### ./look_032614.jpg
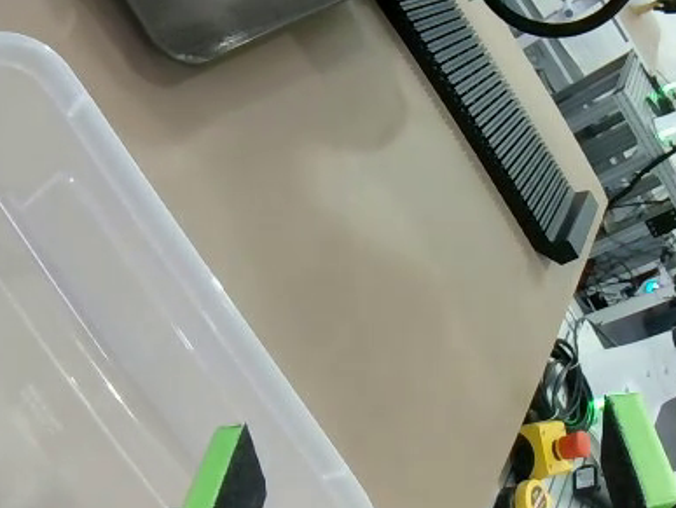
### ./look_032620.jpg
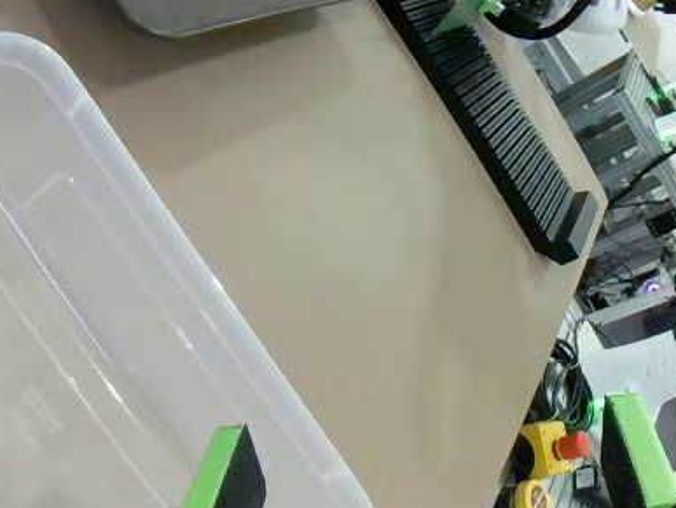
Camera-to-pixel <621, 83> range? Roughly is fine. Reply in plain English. I'd say 227 cm.
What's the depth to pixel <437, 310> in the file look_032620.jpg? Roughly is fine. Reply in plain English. Roughly 62 cm.
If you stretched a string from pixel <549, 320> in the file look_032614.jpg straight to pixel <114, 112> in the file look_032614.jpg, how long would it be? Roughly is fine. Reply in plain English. Approximately 60 cm.
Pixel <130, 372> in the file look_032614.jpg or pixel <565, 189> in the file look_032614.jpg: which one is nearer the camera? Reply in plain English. Pixel <130, 372> in the file look_032614.jpg is closest.
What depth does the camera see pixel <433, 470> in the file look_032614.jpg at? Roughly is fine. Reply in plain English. Looks like 52 cm.
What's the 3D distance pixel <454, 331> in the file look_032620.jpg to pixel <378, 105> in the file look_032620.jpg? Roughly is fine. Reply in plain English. Estimated: 26 cm.
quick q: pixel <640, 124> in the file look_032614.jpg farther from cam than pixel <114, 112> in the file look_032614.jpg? Yes.
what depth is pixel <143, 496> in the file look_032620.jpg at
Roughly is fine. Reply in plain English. Maybe 34 cm.
